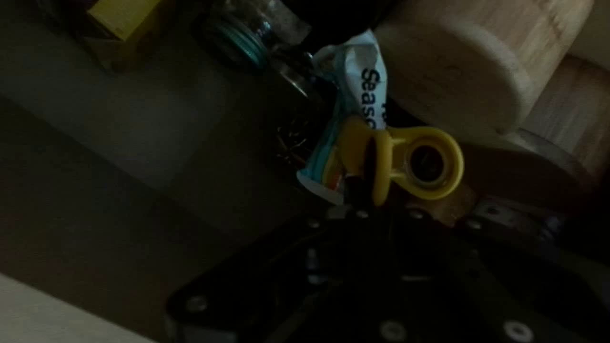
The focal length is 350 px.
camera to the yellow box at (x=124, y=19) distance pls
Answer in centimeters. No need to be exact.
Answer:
24 centimeters.
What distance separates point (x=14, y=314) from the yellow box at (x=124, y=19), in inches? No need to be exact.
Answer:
8 inches.
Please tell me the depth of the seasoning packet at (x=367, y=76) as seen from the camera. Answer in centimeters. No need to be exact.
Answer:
16 centimeters.
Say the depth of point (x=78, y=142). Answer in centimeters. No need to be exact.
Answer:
32 centimeters.
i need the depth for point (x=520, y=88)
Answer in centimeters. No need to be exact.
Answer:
15 centimeters.
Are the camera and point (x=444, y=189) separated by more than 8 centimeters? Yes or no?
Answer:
Yes.
